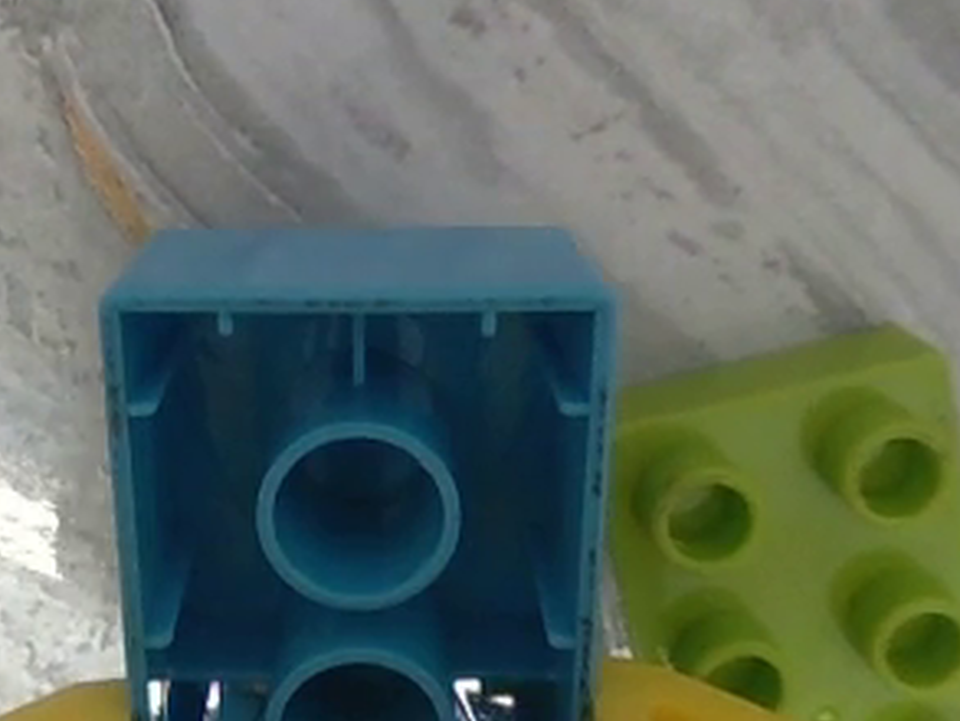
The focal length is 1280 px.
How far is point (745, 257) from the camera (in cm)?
11.5
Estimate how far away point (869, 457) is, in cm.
10.7
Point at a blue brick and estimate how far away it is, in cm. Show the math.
Location: (358, 421)
Endpoints: (129, 635), (588, 635)
Size in the image = 588 - 129 = 459 px
Real size ~ 2.9 cm
Distance from the camera = focal length * real size / size in the image = 1280 * 2.9 / 459 = 8.1 cm
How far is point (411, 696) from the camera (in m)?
0.09
